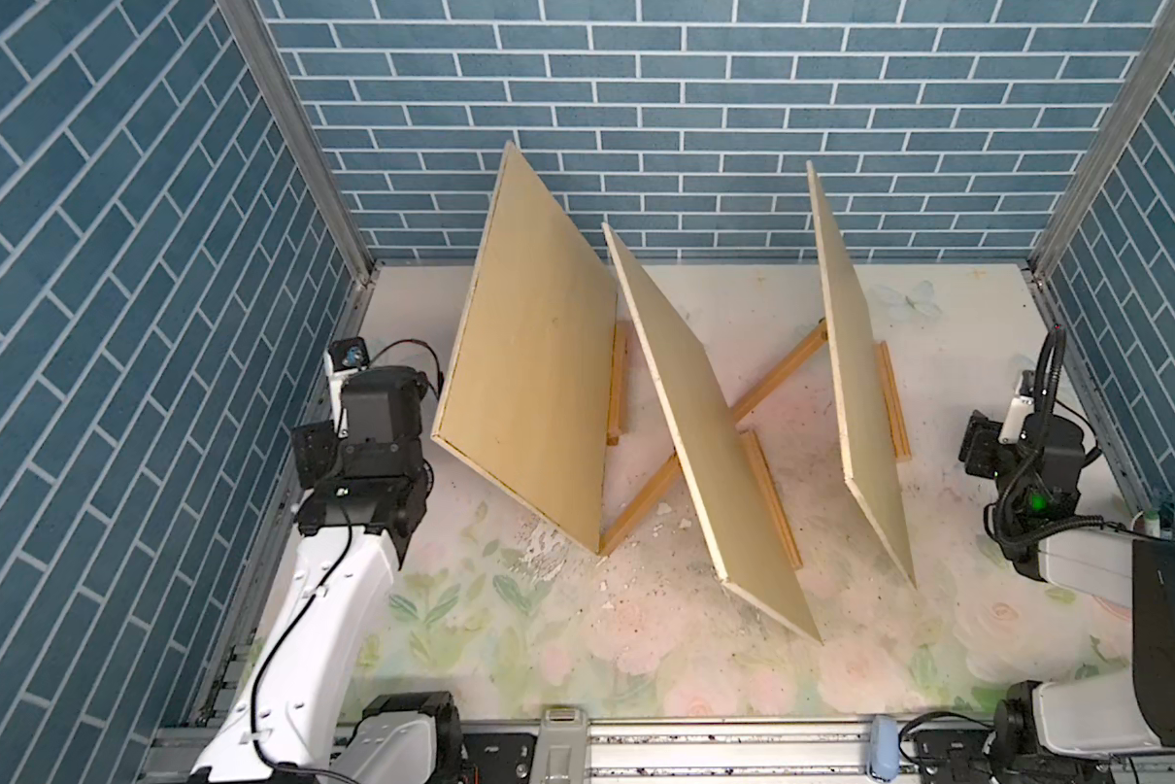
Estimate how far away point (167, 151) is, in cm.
79.5
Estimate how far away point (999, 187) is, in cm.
116.9
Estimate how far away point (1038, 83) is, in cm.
101.4
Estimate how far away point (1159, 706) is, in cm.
46.4
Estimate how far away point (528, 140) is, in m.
1.076
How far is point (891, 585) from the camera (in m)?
0.886
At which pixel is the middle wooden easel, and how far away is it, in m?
(614, 428), 0.966 m
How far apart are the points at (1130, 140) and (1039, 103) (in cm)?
15.0
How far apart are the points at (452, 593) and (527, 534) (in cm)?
11.2
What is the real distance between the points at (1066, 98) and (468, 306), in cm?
89.9
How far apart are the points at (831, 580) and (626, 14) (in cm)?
76.7
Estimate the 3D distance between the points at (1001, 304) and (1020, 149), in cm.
25.4
